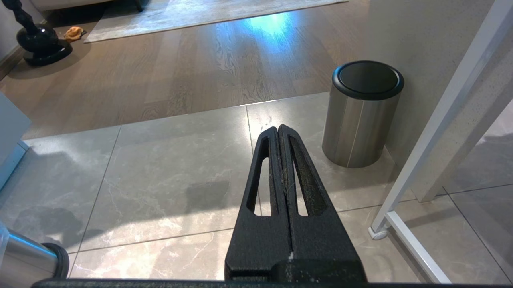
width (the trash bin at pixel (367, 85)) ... 19.3 cm
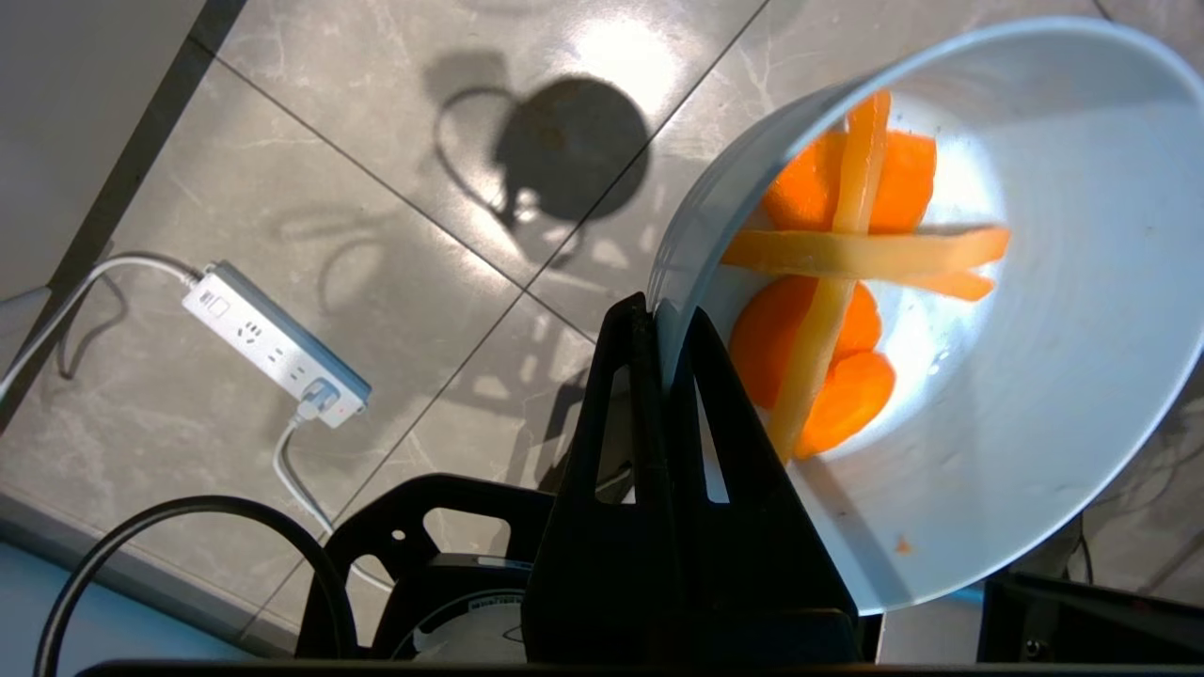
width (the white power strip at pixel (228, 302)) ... 6.3 cm
